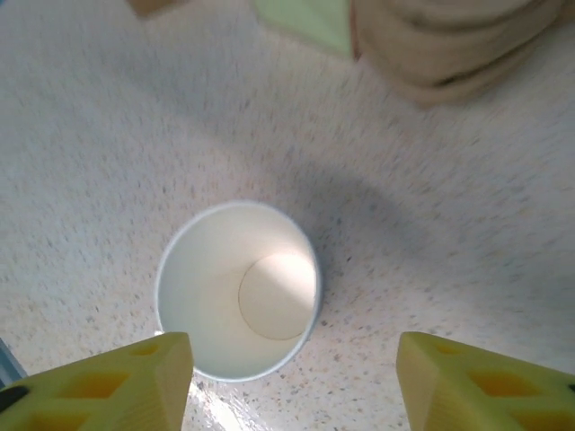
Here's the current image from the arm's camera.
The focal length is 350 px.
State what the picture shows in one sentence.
A gripper with two yellowish fingers is above a speckled surface holding an empty white cup, with brown and light green objects partly visible at the top.
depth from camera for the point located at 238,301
about 26.6 centimetres
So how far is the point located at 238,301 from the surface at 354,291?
about 8.7 centimetres
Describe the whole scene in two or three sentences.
An empty white cup stands on a pale speckled surface, seen from above between two yellowish gripper fingers at the bottom of the view. At the top edge, partly out of view, are a rounded brown object and a light green one. The background is somewhat blurry.
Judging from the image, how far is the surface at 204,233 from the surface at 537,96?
about 25.3 centimetres
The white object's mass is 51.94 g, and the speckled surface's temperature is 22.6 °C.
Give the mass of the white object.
51.94 g
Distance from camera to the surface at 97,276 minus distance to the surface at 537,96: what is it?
about 4.9 centimetres
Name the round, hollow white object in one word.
Cup
